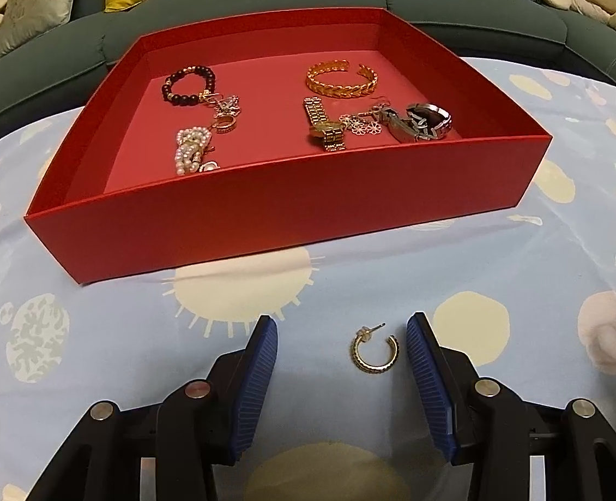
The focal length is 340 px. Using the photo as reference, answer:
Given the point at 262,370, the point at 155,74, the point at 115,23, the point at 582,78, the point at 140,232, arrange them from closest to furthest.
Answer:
the point at 262,370 → the point at 140,232 → the point at 155,74 → the point at 582,78 → the point at 115,23

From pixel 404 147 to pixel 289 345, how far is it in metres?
0.085

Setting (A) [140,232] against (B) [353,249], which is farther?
(B) [353,249]

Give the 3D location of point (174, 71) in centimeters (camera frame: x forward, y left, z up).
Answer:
(27.7, 13.4, 17.1)

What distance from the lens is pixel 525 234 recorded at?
5.87 inches

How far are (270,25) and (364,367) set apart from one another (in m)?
0.297

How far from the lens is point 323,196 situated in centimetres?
12.8

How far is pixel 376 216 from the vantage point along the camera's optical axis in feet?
0.473

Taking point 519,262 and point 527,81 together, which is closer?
point 519,262

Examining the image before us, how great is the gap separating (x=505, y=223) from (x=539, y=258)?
0.026 m

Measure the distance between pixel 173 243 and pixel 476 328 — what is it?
0.421 feet

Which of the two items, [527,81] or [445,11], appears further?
[445,11]

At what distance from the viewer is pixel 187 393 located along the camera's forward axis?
0.255 ft

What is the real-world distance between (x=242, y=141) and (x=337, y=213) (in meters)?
0.102

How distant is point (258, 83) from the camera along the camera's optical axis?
0.837 feet

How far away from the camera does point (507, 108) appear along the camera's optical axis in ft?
0.489

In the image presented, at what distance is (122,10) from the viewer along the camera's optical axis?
0.720 meters

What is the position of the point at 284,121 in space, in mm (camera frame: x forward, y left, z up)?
(217, 17, 87)

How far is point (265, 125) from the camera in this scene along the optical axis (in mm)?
214

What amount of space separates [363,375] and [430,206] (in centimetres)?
8.1

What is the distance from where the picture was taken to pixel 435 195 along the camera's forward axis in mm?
140

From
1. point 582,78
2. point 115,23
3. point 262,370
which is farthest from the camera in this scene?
point 115,23

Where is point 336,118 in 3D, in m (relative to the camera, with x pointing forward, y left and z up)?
(0.217, -0.018, 0.090)
